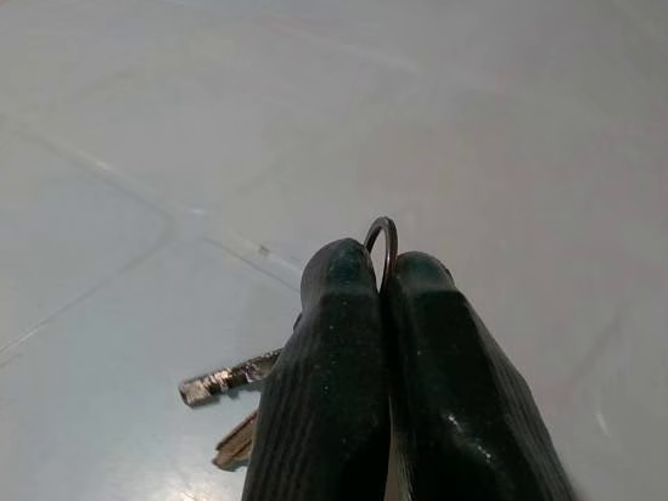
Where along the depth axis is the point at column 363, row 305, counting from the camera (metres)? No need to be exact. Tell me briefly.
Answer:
It's roughly 0.07m from the lens.
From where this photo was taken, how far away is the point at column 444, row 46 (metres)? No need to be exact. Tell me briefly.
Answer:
Somewhere near 0.24m.
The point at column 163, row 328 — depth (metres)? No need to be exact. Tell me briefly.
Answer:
That's 0.13m.
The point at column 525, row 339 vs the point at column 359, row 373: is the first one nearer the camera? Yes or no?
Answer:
No
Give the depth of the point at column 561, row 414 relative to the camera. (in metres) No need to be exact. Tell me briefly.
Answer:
I'd estimate 0.11m.
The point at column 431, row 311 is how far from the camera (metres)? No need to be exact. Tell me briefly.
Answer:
Depth: 0.07m.
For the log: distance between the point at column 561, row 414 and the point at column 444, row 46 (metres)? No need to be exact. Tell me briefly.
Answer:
Roughly 0.19m.
